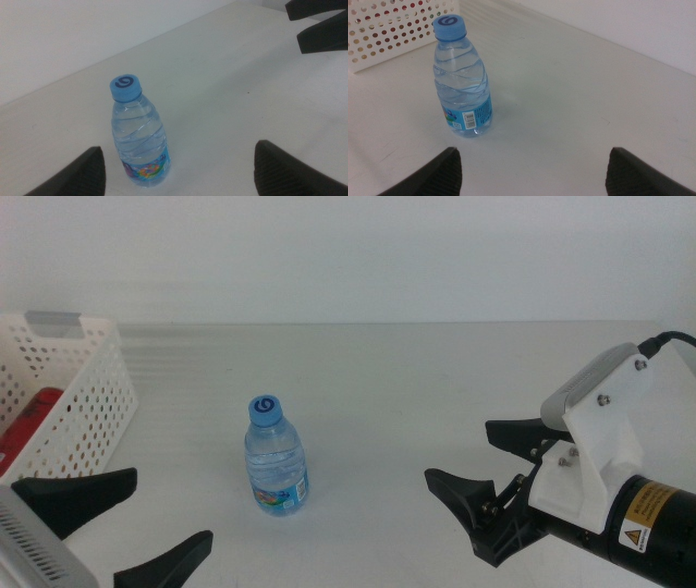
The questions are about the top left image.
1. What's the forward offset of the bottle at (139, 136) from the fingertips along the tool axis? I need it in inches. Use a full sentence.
In the gripper's forward direction, the gap from the tips to the bottle at (139, 136) measures 5.7 inches.
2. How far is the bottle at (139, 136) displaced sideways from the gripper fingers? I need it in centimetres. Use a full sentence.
The left/right displacement of the bottle at (139, 136) relative to the tool tip is 4.4 centimetres to the left.
